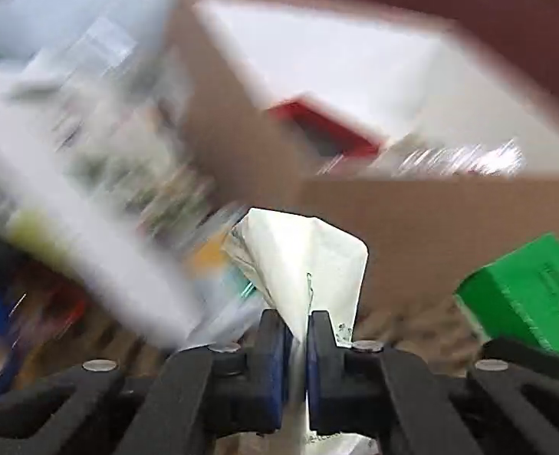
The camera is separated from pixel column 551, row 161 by 47 centimeters.
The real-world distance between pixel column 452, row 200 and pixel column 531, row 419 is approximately 26 centimeters.
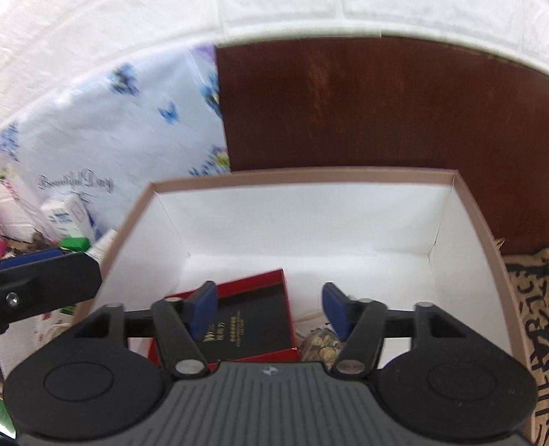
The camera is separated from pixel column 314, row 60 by 18 centimeters.
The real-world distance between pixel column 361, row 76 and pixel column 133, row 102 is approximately 20 centimeters.
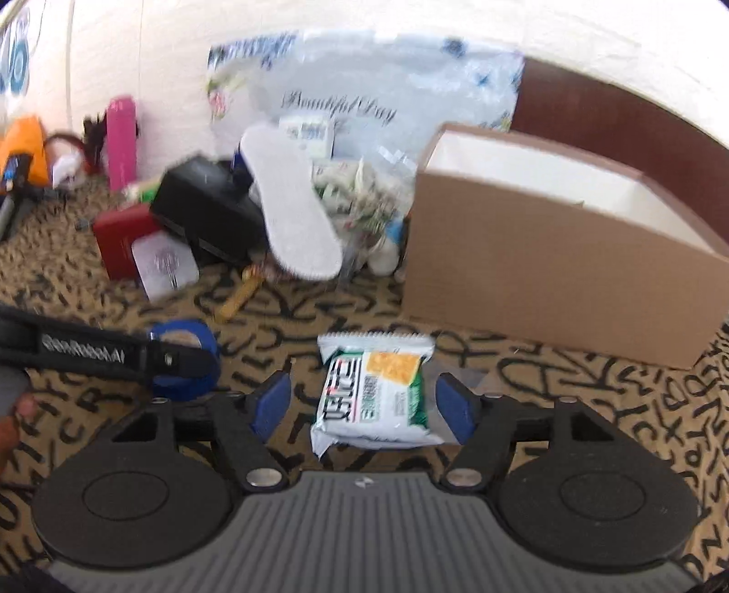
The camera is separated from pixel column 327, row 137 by 44 centimeters.
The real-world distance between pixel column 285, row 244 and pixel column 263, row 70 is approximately 39 centimeters.
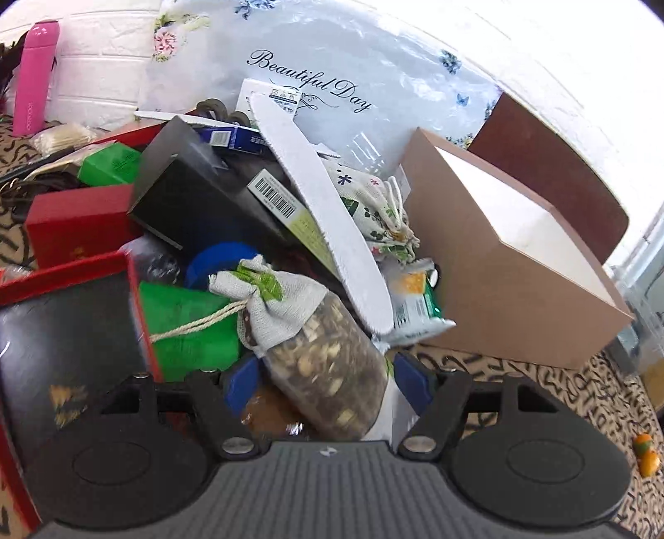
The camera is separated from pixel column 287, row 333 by 14 centimeters.
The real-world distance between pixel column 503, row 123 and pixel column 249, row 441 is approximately 49 centimeters.
